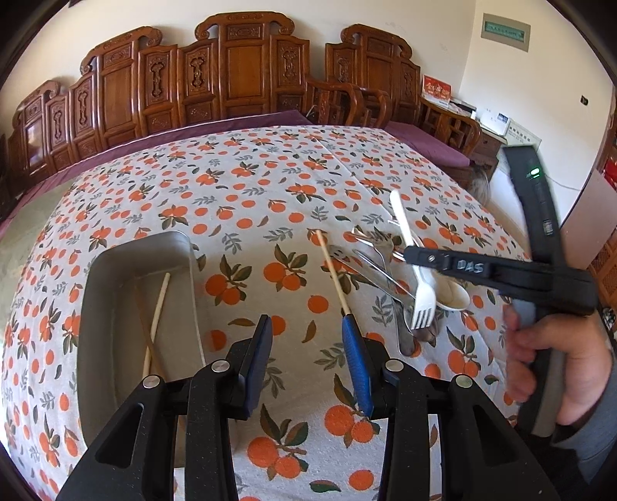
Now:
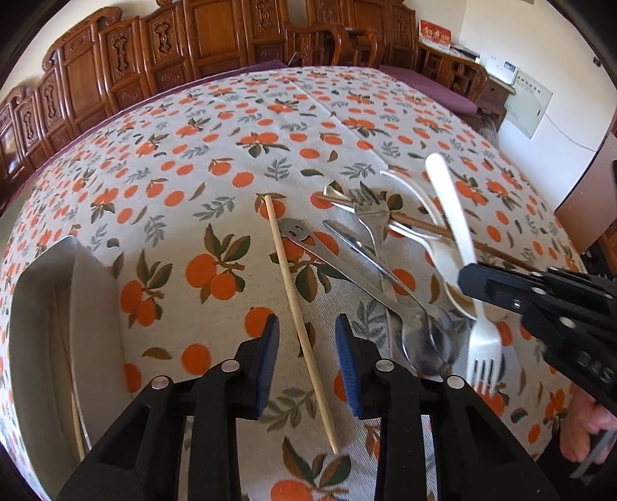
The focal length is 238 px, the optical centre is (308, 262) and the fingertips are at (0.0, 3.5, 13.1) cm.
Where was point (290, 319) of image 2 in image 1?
[337, 302]
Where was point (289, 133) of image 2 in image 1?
[324, 188]
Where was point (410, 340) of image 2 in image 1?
[408, 317]
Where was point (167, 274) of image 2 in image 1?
[248, 272]
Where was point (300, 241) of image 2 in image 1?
[341, 259]
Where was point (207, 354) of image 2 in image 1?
[284, 323]
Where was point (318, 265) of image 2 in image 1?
[350, 274]
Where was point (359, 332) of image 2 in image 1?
[378, 313]
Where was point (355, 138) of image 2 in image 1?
[370, 195]
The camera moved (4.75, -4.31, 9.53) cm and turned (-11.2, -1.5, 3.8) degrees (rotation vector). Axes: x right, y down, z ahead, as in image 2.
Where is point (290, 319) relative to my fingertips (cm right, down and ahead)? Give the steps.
Same point in image 1: (337, 302)
Lens distortion: small
Without the rotation = (337, 302) rotated by (11.2, 1.5, -3.8) degrees = (344, 253)
Parallax in y = 253 - 319 = -66 px
Pixels from centre = 253 - 262 = -9 px
Depth = (focal length · move down - pixels from centre · move ahead) / parallax = (238 · (-4.31) - (-9) · 9.53) / (-66) = (-1025.78 - (-85.77)) / (-66) = -940.01 / (-66) = 14.2 cm
Right of the camera = (x - centre x) · depth / focal length = (290 - 308) · 14.2 / 238 = -1.1 cm
Down from the camera = (y - centre y) · depth / focal length = (319 - 262) · 14.2 / 238 = 3.4 cm
Offset = (right, down, depth) - fingertips = (-1.1, 3.4, 14.2) - (0.0, 3.5, 13.1) = (-1.1, -0.1, 1.1) cm
Would closing now pinch that exact spot? maybe
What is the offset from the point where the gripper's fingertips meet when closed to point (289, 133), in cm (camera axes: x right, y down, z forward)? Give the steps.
Same point in image 1: (324, 188)
Lens distortion: too large to triangulate
Depth ≈ 25.6 cm
Right of the camera ≈ -2.2 cm
Down from the camera ≈ -15.5 cm
Offset = (right, down, depth) - fingertips = (-2.2, -15.5, 25.6) - (0.0, 3.5, 13.1) = (-2.2, -19.0, 12.5) cm
Would closing now pinch that exact spot? no
